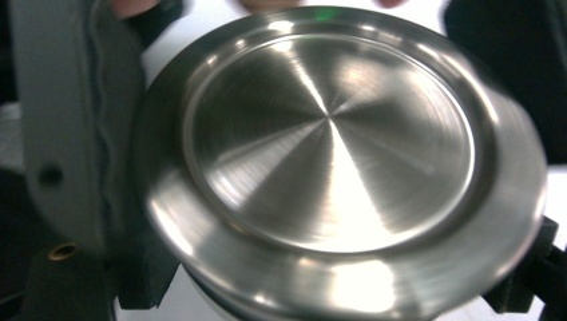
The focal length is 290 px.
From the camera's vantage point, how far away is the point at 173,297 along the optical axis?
173mm

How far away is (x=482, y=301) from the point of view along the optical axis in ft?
0.57

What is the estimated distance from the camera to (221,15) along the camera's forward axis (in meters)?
0.34
